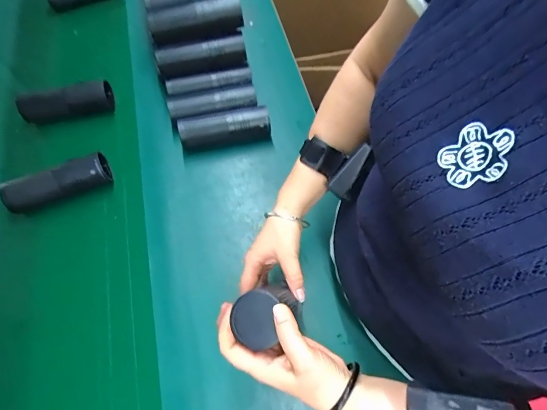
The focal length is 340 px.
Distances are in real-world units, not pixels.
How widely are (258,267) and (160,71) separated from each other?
45.3 centimetres

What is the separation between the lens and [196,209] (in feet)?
1.92

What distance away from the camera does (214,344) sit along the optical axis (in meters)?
0.52

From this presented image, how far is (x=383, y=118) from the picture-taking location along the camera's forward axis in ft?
0.77

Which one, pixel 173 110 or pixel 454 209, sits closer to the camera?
pixel 454 209

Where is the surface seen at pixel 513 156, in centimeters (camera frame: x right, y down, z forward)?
(12.0, -2.4, 16.8)

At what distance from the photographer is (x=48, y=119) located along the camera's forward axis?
0.66 m

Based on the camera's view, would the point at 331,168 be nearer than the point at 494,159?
No

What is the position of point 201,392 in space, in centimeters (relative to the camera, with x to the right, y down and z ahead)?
(-10.3, 26.7, 47.9)

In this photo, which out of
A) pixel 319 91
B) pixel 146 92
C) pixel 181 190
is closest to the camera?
pixel 181 190

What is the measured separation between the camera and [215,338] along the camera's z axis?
522 millimetres

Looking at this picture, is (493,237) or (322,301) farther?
(322,301)

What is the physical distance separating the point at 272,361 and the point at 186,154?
1.409 feet

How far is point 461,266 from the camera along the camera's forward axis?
0.18 m

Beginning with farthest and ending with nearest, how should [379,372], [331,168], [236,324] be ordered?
[379,372], [331,168], [236,324]

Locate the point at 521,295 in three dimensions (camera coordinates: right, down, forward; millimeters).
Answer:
(114, 42, 155)

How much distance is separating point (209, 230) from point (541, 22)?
1.605ft

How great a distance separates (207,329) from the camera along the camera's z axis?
1.720ft

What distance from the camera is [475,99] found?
185mm

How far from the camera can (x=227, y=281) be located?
0.55 meters

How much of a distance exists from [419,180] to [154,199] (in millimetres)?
511

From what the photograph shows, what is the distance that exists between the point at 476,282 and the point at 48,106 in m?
0.75

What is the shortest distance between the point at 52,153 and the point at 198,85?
1.087ft
